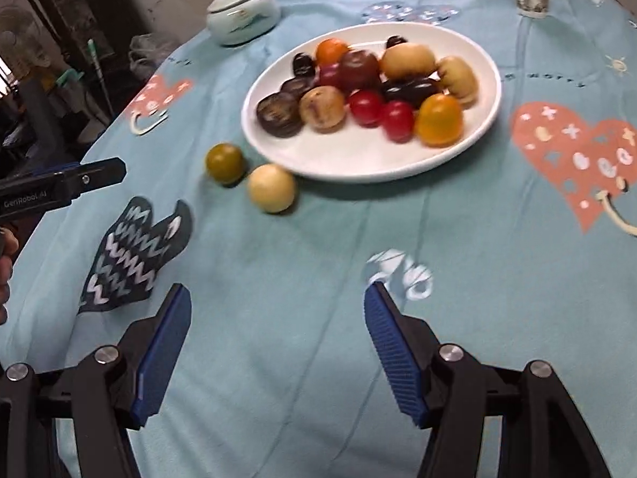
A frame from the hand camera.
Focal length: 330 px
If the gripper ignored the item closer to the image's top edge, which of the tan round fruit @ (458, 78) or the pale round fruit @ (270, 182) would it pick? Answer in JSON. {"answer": "the pale round fruit"}
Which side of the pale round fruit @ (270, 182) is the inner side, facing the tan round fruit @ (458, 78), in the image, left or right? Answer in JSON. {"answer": "right"}
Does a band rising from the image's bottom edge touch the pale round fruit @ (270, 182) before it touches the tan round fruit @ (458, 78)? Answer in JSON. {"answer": "yes"}
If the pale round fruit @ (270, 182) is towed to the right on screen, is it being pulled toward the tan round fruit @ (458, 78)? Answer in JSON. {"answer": "yes"}
